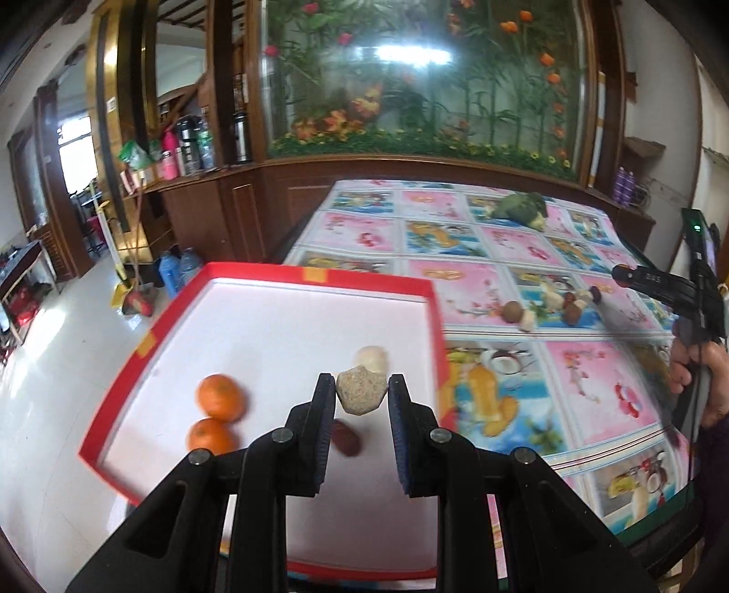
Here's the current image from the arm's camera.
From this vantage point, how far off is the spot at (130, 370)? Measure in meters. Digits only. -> 0.18
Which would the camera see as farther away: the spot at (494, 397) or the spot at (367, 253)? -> spot at (367, 253)
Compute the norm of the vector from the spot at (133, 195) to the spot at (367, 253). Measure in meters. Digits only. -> 1.77
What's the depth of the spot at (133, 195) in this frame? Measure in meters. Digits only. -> 1.22
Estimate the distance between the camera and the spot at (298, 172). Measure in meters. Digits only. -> 1.27
